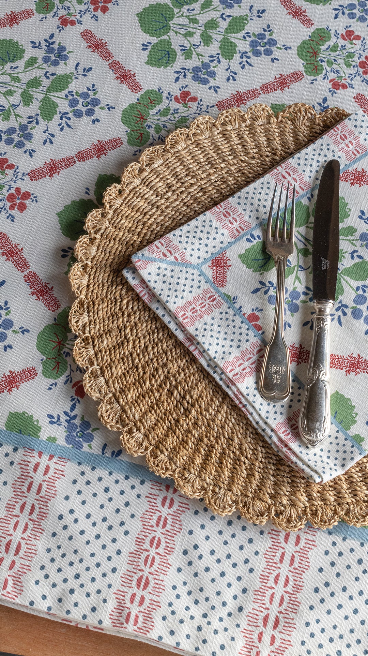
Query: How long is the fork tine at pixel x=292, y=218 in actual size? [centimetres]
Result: It comes to about 5.6 centimetres.
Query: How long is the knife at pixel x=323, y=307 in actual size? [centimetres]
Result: It comes to about 25.1 centimetres.
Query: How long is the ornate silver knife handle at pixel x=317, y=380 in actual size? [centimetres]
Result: It comes to about 12.4 centimetres.
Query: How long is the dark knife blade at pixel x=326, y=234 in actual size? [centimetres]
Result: It comes to about 12.7 centimetres.
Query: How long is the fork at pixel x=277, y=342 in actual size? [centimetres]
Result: It comes to about 18.8 centimetres.
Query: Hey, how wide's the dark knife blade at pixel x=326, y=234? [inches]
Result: Looks like 0.9 inches.
